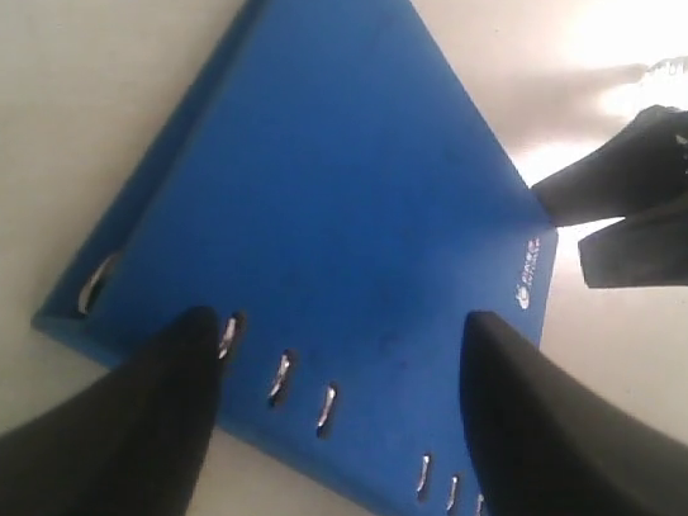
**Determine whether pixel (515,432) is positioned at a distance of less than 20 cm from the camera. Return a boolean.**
True

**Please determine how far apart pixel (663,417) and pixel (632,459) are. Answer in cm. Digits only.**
41.8

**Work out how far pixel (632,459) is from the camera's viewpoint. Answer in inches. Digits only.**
2.8

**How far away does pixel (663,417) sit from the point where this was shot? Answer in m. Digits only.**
0.435

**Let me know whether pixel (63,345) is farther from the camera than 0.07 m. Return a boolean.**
True

